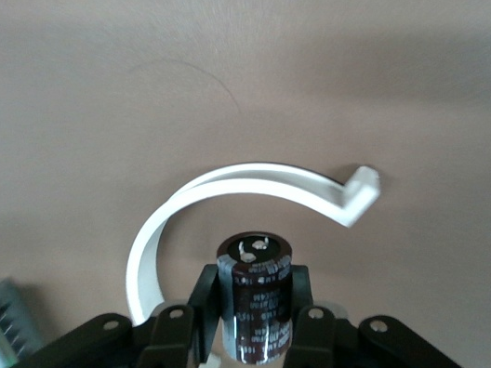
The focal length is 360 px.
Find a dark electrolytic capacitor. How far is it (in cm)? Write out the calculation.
Pixel: (254, 293)
Edges: (254, 231), (254, 363)
Apparent span = 363 - 231 = 132 px
Physical span ~ 5.1 cm
Distance from the camera = focal length * physical span / apparent span = 360 * 5.1 / 132 = 13.9 cm
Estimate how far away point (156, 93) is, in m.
0.20
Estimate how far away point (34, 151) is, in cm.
21.9
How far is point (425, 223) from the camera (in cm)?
19.9
